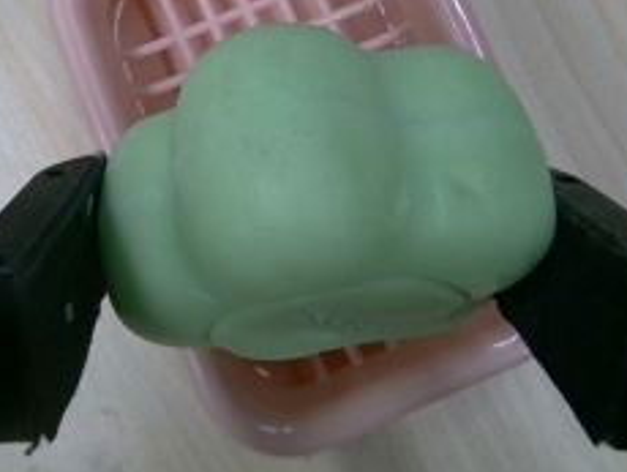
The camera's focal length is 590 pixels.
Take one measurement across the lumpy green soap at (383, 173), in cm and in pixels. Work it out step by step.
Physical size ≈ 5.9 cm
Opposite edges: (100, 221), (541, 147)
Size in the image = √((541 - 100)² + (221 - 147)²) = 447 px
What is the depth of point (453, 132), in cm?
7.3
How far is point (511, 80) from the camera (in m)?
0.16
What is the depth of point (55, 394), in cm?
7.5
